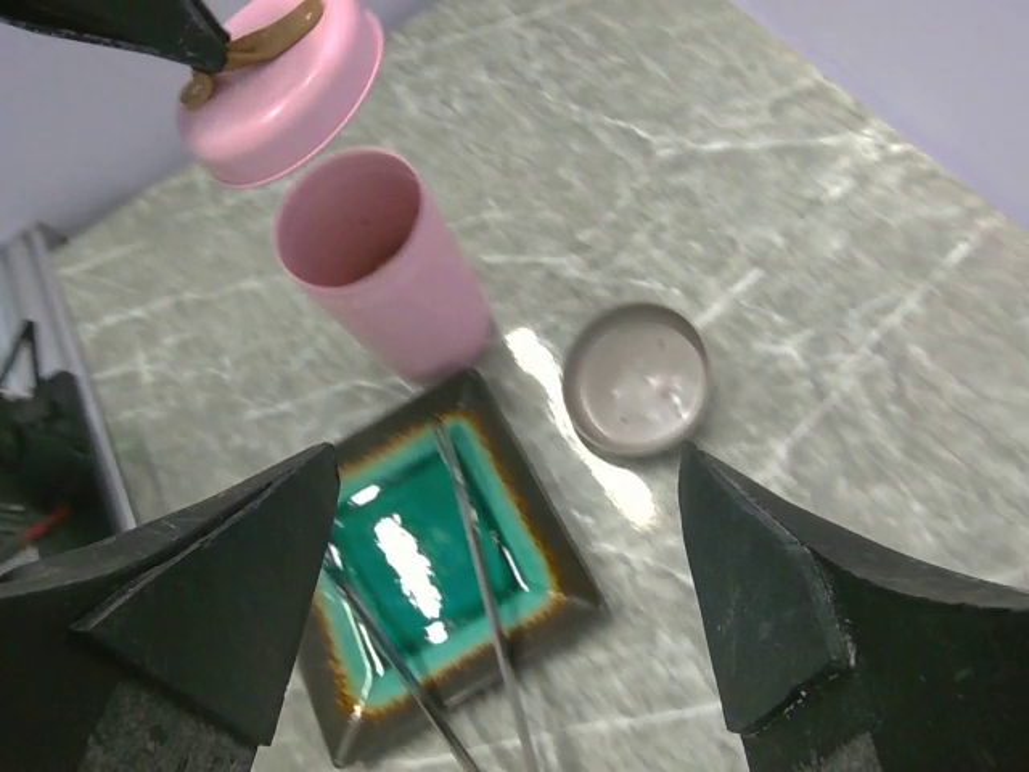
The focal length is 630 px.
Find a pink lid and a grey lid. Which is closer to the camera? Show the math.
Pink lid: pixel (274, 113), depth ≈ 26.8 cm
Grey lid: pixel (637, 370), depth ≈ 48.6 cm
Depths: 26.8 < 48.6
Closer: pink lid
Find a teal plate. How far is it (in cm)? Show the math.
Location: (397, 546)
Opposite edges: (338, 444), (475, 690)
Size in the image = sqrt((475 - 338)^2 + (690 - 444)^2) = 282 px
Actual size ≈ 20.3 cm
Depth = focal length * actual size / size in the image = 630 * 20.3 / 282 = 45.4 cm
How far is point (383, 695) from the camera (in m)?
0.42
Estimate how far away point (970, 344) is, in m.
0.45
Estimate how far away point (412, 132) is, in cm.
61.9
